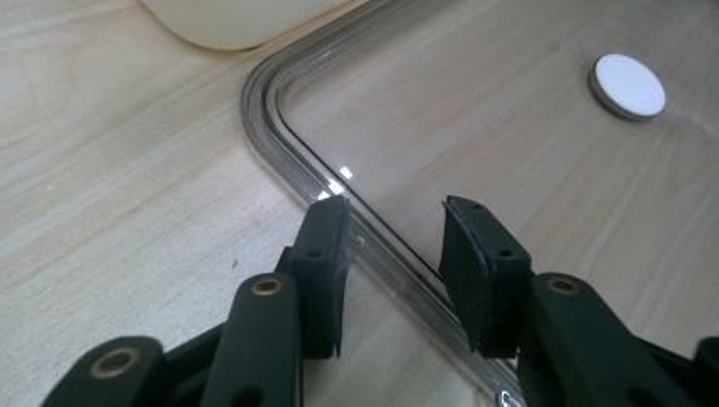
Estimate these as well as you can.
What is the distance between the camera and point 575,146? 6.1 inches
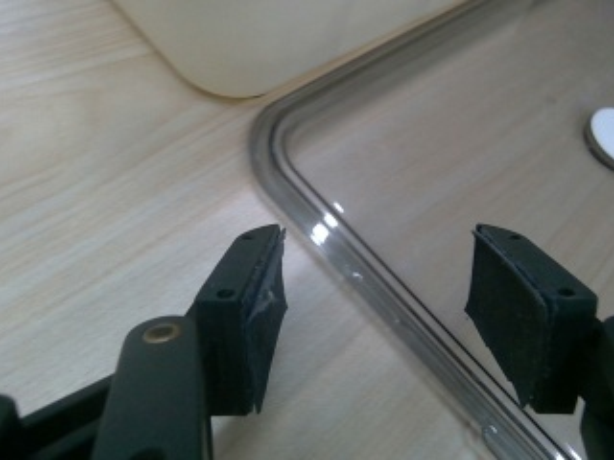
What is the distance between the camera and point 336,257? 5.5 inches
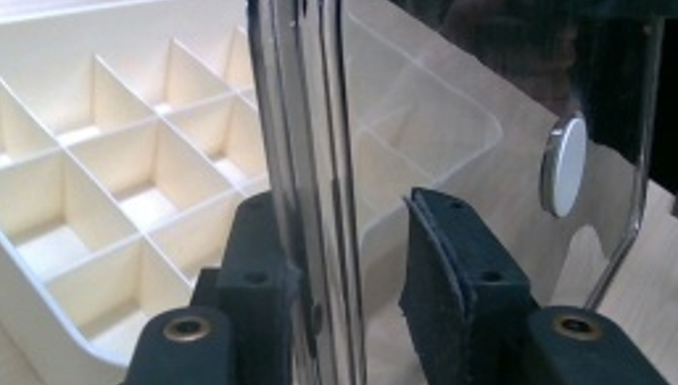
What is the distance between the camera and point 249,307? 3.0 inches
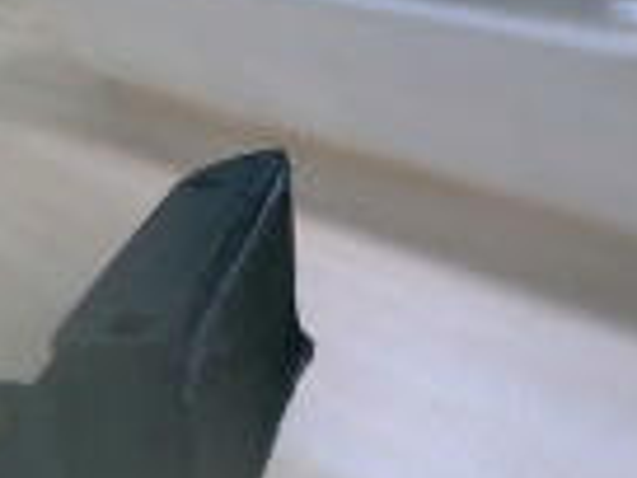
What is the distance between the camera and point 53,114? 15.4 inches
